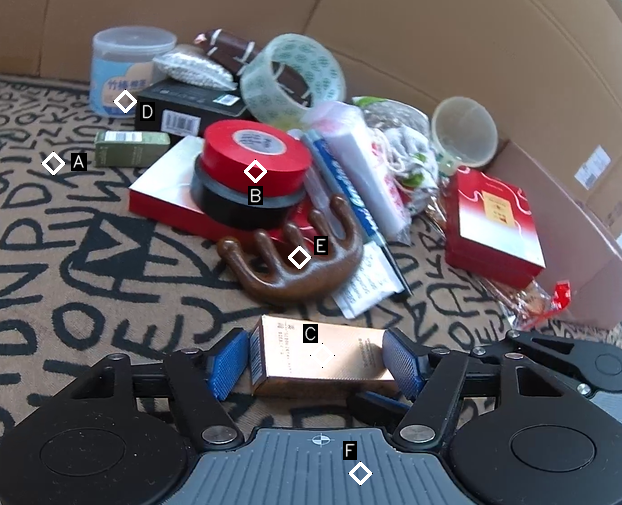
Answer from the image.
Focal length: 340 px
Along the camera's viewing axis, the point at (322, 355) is 13.7 cm out.
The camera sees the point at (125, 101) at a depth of 27.9 cm.
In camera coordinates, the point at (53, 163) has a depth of 20.4 cm.
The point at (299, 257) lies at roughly 20.2 cm from the camera.
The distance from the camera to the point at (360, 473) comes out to 5.0 cm.
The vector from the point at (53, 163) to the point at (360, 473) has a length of 28.6 cm.
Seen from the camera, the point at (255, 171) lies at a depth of 19.3 cm.
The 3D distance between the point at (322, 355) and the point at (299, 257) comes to 7.8 cm.
